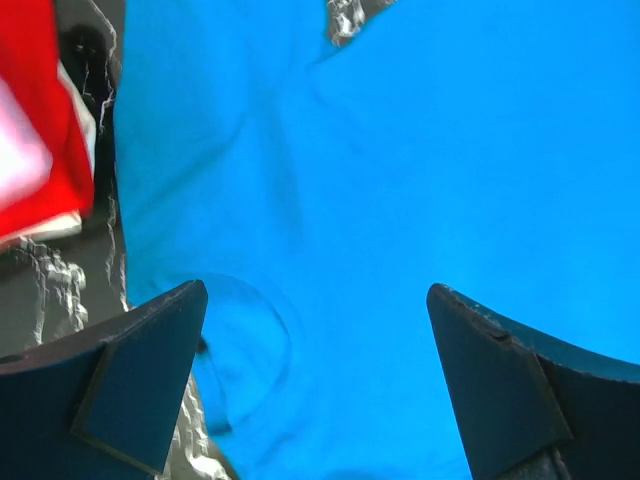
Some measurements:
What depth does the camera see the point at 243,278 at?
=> ~33.9 cm.
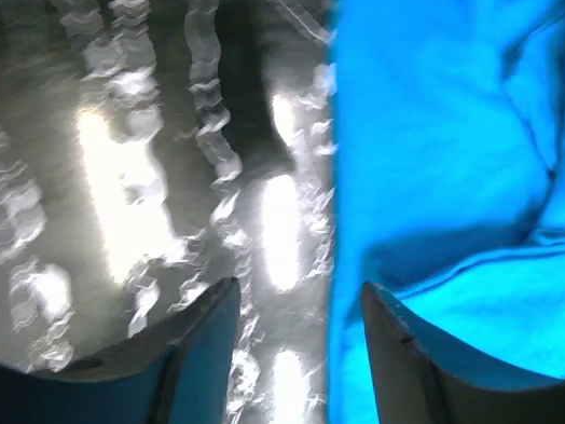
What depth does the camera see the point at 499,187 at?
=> ~21.8 cm.
